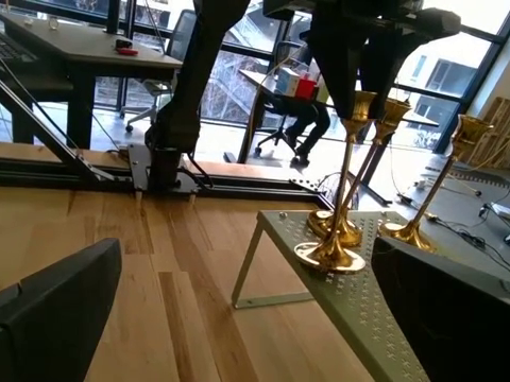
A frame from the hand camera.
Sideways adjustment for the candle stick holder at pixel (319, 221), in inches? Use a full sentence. The lateral move that lines the hand up with the candle stick holder at pixel (319, 221) is 4.2in right.
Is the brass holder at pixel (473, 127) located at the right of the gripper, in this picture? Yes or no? Yes.
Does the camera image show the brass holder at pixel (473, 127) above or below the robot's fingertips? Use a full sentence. In the camera image, the brass holder at pixel (473, 127) is above the robot's fingertips.
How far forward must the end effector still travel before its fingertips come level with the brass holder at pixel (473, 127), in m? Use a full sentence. Moving straight along its axis, the tool tip reaches the level of the brass holder at pixel (473, 127) after 0.257m.
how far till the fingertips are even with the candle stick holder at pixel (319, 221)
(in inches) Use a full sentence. The forward offset of the candle stick holder at pixel (319, 221) from the gripper's fingertips along the approach axis is 10.9in.
